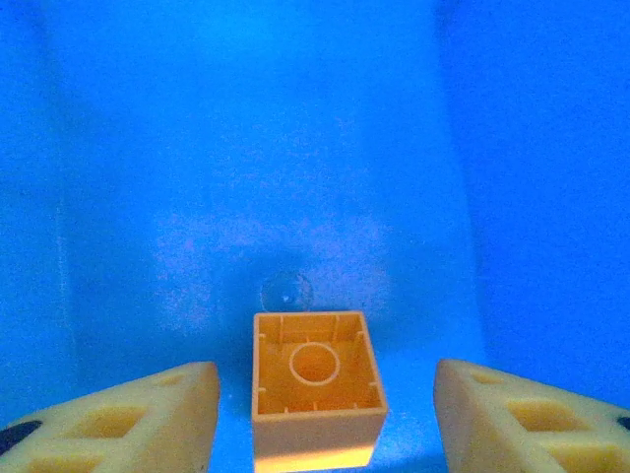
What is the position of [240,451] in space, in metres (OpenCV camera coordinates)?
(-0.023, 0.063, 0.113)

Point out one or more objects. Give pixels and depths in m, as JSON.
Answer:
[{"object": "orange brick", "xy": [317, 385], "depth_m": 0.096}]

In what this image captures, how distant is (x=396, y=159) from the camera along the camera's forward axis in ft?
0.418

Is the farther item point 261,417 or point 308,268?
point 308,268

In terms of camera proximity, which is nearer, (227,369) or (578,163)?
(578,163)

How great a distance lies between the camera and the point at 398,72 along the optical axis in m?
0.130

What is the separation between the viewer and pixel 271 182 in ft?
0.398

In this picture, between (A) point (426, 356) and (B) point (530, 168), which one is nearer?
(B) point (530, 168)

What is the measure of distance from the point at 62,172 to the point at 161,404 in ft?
0.264

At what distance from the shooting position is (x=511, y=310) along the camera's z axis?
111 millimetres

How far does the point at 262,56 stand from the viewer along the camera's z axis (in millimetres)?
124

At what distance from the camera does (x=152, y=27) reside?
119 millimetres

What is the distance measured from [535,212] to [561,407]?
0.160 ft

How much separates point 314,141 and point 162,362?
81mm

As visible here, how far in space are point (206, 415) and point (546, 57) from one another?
11.3 cm

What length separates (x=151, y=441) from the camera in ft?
0.198

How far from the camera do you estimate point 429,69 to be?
132 millimetres

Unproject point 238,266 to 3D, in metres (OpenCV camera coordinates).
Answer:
(-0.025, 0.009, 0.117)
